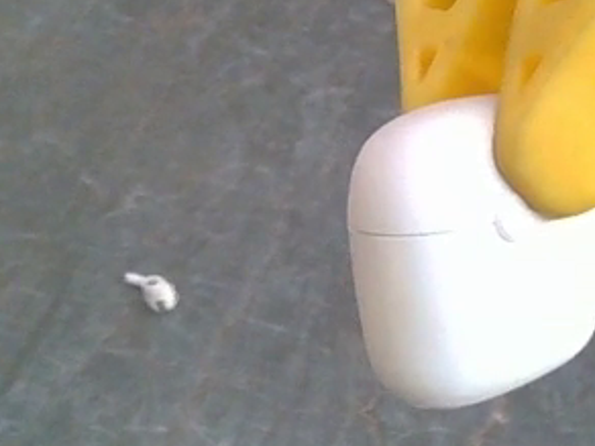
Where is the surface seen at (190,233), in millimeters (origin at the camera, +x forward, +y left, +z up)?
(498, 63, -6)

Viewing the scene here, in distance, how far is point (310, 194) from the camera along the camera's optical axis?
21.45 inches

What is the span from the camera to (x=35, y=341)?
42.8cm

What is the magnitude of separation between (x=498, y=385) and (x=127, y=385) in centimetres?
33.7

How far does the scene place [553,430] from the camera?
464 millimetres

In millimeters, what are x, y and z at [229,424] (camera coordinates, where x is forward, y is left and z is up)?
(422, 34, -103)

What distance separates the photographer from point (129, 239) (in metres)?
0.485

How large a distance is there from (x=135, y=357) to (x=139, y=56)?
9.88 inches

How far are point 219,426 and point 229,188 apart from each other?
0.168 m

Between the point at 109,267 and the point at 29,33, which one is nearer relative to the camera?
the point at 109,267

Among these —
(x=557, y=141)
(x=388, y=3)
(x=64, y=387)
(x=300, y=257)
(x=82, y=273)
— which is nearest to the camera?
(x=557, y=141)

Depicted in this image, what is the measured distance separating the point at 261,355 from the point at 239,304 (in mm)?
35

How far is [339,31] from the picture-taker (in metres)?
0.681

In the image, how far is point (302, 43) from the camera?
0.656 metres

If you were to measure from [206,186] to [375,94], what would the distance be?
18.0 centimetres

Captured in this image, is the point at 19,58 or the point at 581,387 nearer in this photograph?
the point at 581,387

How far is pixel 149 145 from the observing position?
0.538 metres

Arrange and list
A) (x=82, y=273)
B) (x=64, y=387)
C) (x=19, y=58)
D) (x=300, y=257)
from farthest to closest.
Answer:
(x=19, y=58), (x=300, y=257), (x=82, y=273), (x=64, y=387)

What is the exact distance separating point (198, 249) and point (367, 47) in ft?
0.897

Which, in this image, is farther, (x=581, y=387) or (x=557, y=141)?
(x=581, y=387)

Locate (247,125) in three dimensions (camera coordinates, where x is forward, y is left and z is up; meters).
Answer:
(0.575, 0.034, 0.069)

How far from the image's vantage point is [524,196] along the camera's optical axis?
0.106 metres

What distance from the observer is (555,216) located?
0.108 metres
